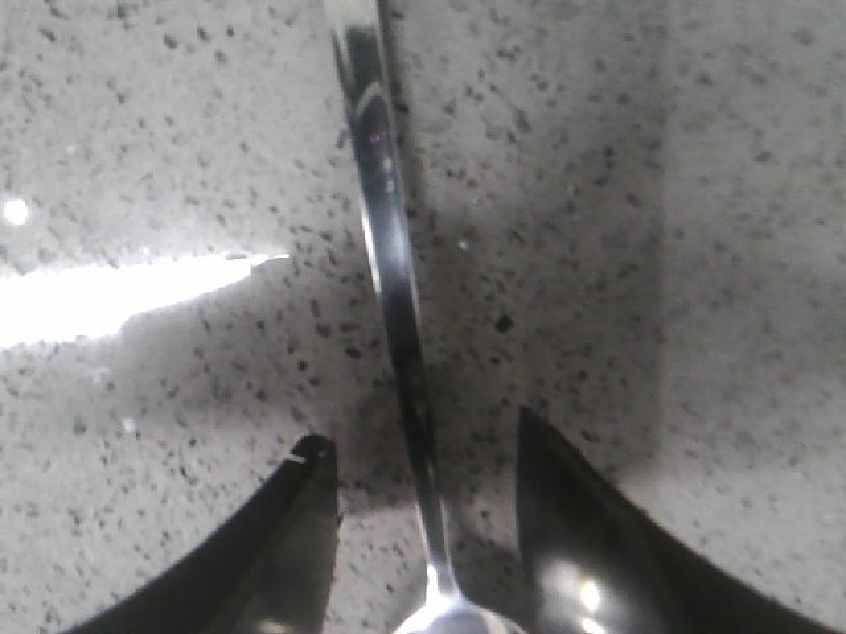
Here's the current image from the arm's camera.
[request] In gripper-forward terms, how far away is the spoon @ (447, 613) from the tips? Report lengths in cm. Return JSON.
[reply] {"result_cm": 0.9}
